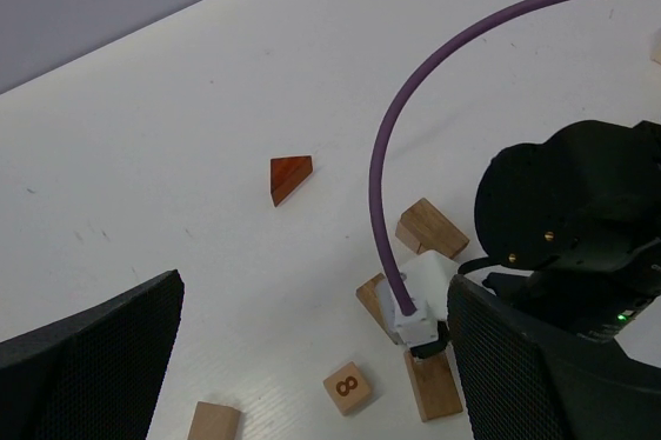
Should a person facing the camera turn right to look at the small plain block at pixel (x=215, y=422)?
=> yes
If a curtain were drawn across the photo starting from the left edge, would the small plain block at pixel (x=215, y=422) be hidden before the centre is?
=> yes
